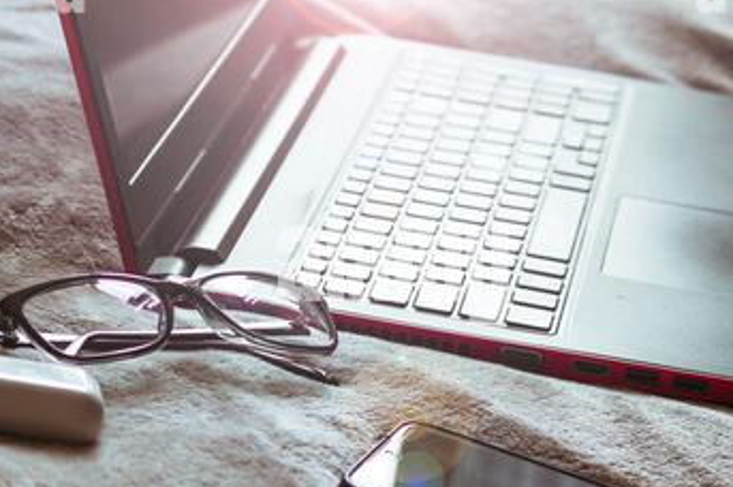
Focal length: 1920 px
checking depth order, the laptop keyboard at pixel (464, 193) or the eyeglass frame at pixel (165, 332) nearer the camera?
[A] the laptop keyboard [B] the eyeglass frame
B
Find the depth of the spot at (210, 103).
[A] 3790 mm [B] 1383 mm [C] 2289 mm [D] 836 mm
D
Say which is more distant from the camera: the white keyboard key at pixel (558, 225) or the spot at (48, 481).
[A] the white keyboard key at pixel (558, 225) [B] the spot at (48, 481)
A
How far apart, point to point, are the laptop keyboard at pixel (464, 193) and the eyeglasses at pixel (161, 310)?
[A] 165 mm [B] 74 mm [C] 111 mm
A
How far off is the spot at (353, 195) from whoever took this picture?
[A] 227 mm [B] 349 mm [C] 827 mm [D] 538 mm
C
